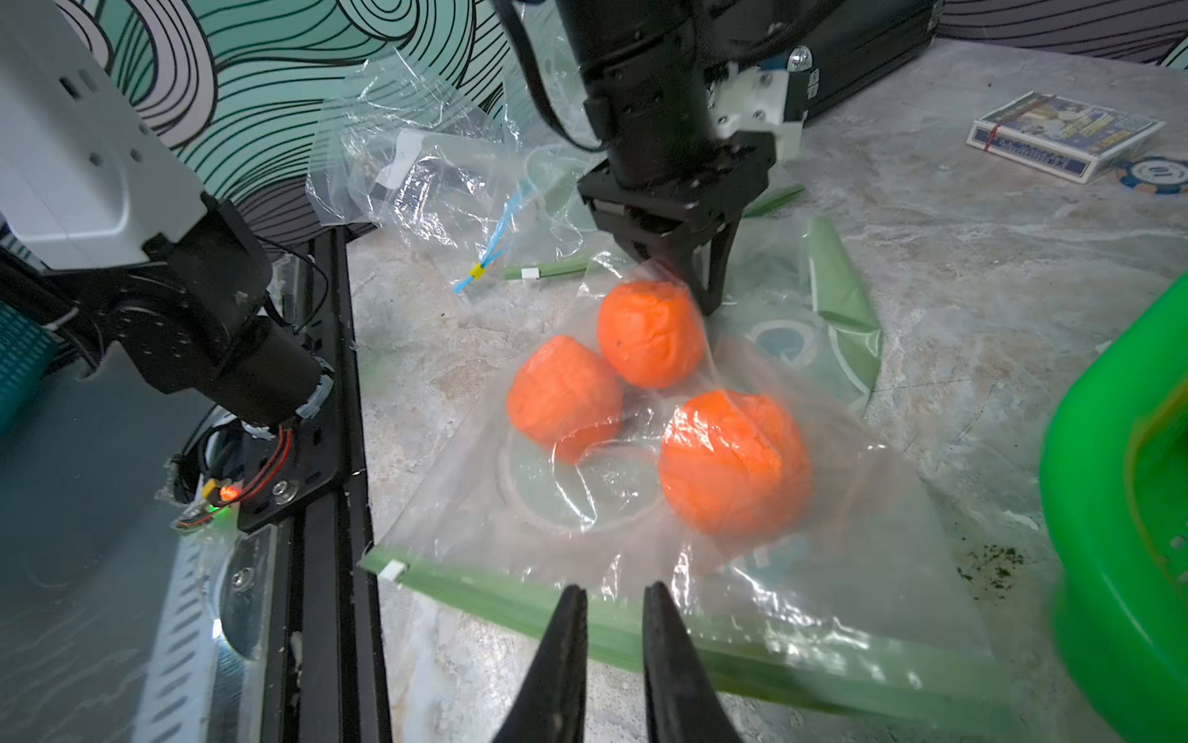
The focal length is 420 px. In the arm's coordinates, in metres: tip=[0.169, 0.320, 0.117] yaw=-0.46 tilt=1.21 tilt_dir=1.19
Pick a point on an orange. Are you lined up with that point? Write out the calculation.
Orange: at (567, 391)
Going straight down, the gripper lands at: (664, 683)
Error right in the image: about -0.034 m
Error up in the image: about 0.111 m
Image right, in the arm's axes = (cos(yaw), sin(yaw)) = (cos(-0.46), sin(-0.46)) = (0.896, -0.444)
Image up, in the arm's axes = (-sin(yaw), cos(yaw)) = (0.444, 0.896)
Move = error right * image right + error up * image up = -0.034 * (0.896, -0.444) + 0.111 * (0.444, 0.896) = (0.019, 0.115) m
Goal = tip + move = (0.169, 0.320) + (0.019, 0.115) = (0.188, 0.435) m
Length of the move = sqrt(0.019^2 + 0.115^2) = 0.117 m
Lined up (within 0.02 m)? 0.117 >= 0.02, so no
